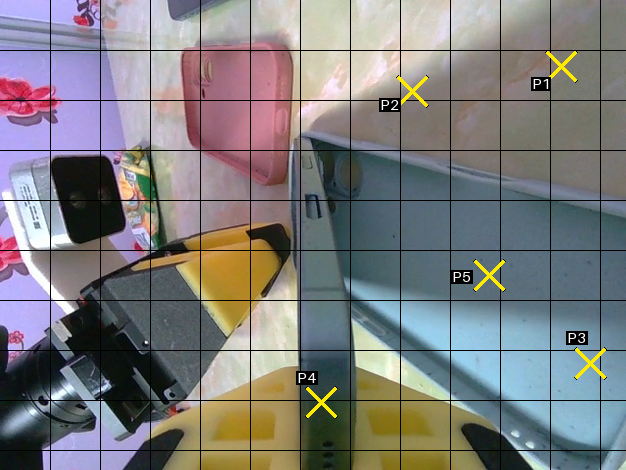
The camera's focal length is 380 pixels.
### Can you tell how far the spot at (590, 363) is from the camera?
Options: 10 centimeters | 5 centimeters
10 centimeters

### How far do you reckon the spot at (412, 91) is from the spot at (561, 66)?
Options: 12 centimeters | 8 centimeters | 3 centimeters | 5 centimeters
5 centimeters

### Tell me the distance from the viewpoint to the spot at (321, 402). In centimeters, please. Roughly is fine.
5 centimeters

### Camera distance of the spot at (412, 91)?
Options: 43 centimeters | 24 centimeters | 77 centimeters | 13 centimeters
13 centimeters

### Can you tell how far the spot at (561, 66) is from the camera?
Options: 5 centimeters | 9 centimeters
9 centimeters

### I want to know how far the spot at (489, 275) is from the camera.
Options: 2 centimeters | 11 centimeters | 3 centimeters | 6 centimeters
11 centimeters

